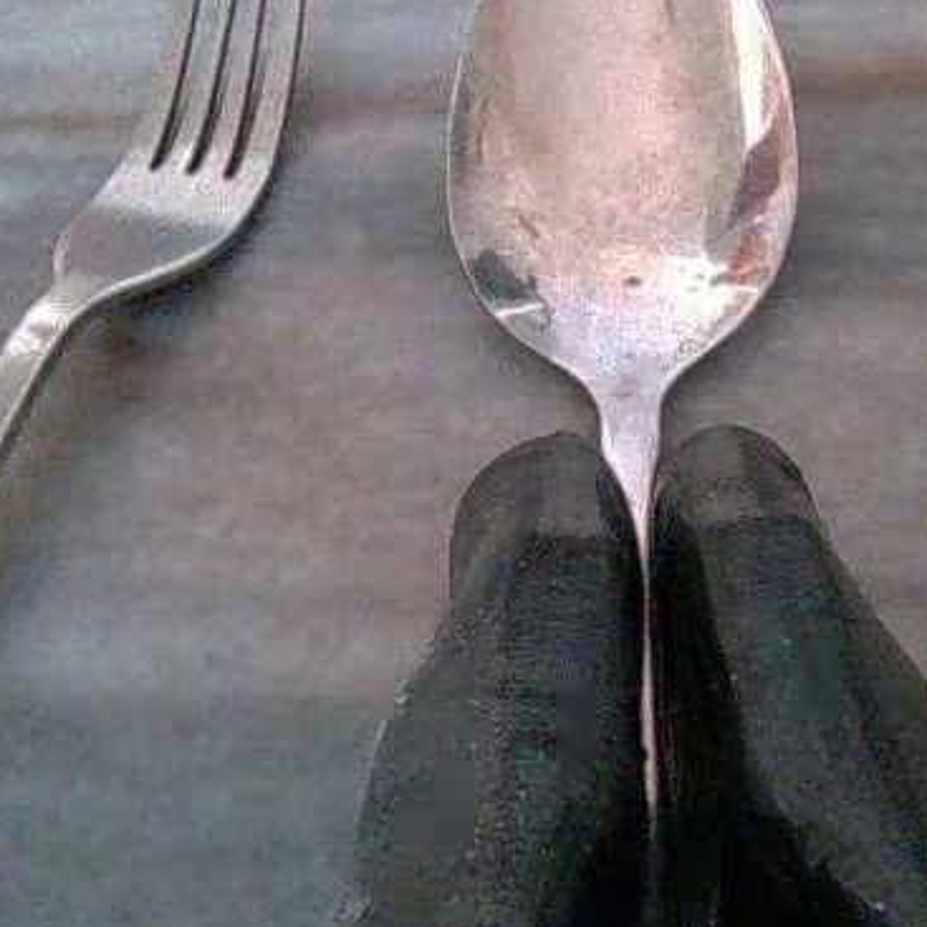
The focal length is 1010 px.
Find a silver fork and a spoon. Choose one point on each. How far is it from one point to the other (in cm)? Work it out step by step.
Silver fork: at (193, 173), depth: about 12.8 cm
Spoon: at (620, 119), depth: about 12.4 cm
Difference across the image: about 5.4 cm
Depth difference = 12.8 - 12.4 = 0.4 cm
Straight-line distance = sqrt(difference across the image^2 + depth difference^2) = sqrt(5.4^2 + 0.4^2) = 5.4 cm
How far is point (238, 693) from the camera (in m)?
0.095
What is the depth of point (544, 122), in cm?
12.6
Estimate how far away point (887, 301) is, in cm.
11.0
